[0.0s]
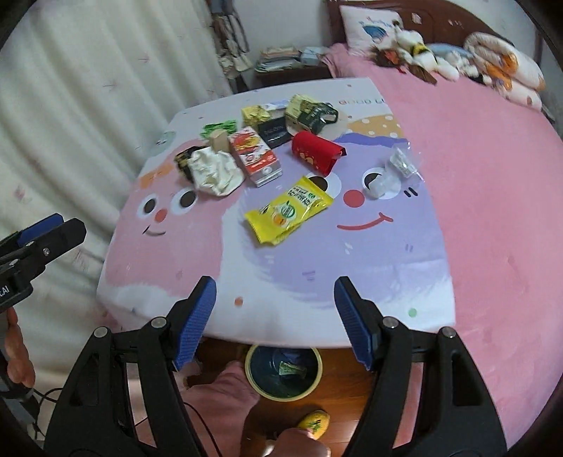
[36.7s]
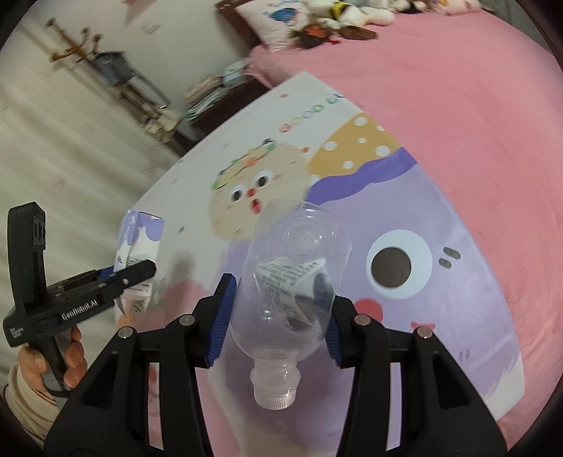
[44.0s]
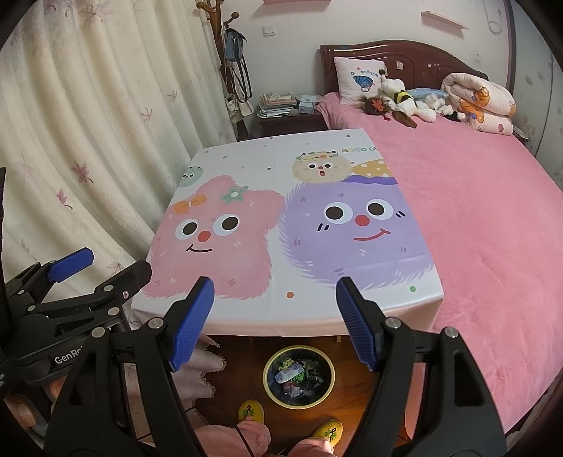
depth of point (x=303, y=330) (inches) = 14.0
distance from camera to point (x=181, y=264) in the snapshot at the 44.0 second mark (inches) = 18.2
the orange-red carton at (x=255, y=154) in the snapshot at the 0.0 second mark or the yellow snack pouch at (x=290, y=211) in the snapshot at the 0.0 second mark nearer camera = yellow snack pouch
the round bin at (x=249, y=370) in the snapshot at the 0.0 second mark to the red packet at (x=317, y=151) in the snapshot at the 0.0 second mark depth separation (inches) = 8.4
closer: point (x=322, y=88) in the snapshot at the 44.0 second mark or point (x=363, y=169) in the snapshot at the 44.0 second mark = point (x=363, y=169) in the snapshot at the 44.0 second mark
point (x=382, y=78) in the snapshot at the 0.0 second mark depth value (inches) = 29.4
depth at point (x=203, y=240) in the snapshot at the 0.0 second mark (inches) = 13.5
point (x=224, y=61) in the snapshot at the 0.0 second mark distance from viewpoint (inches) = 39.9
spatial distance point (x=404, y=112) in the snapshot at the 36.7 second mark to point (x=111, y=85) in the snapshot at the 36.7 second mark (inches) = 46.0
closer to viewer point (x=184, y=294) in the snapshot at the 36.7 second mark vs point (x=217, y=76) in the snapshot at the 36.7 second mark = point (x=184, y=294) in the snapshot at the 36.7 second mark
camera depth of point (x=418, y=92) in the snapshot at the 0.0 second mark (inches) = 25.7
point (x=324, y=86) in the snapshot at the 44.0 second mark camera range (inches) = 56.7
